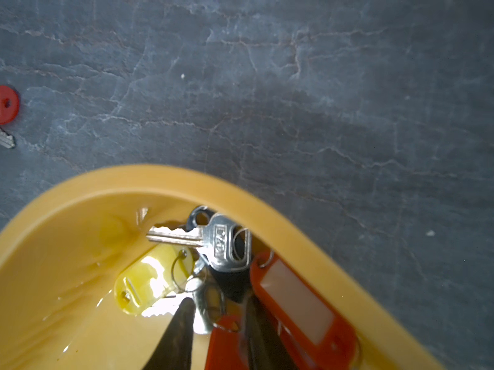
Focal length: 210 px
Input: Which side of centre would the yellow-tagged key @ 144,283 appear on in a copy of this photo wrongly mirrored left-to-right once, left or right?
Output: right
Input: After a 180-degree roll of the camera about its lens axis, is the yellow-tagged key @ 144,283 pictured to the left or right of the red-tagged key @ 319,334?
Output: right
